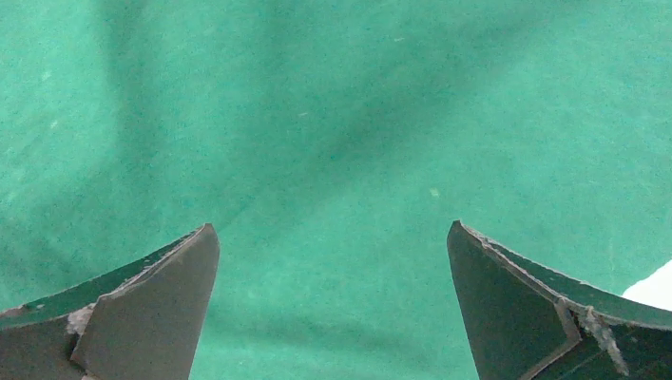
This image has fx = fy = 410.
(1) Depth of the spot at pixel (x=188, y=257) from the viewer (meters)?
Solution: 0.120
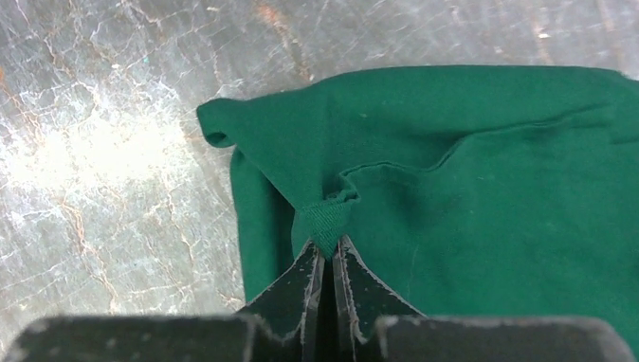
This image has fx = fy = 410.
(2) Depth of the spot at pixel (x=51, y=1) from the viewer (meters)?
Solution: 0.259
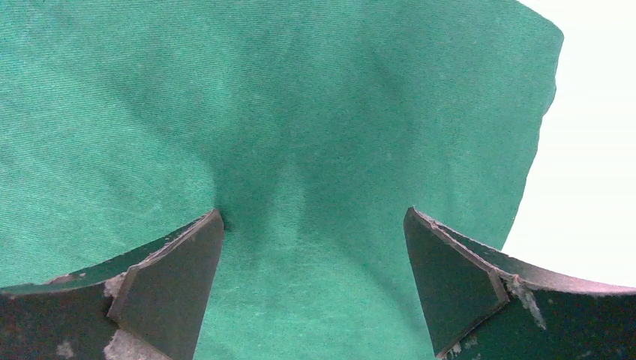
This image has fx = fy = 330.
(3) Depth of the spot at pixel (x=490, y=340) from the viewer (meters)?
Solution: 0.077
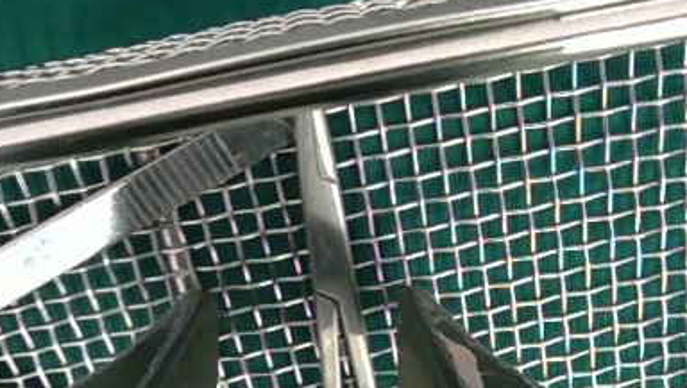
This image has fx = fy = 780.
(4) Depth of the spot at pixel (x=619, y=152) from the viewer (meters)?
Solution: 0.145
